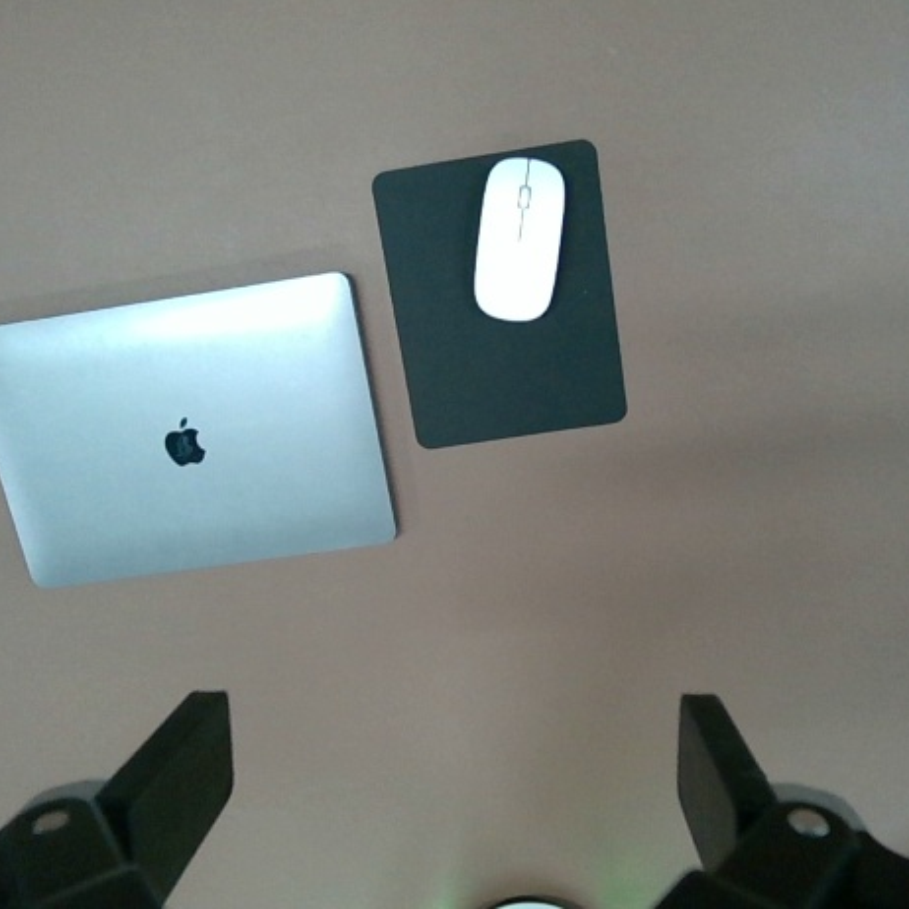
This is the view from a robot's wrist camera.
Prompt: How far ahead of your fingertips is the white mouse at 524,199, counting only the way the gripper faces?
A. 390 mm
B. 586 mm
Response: A. 390 mm

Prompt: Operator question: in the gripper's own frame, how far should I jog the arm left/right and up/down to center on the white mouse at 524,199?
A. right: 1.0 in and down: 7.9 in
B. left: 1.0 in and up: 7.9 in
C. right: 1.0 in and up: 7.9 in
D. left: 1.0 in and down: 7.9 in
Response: C. right: 1.0 in and up: 7.9 in

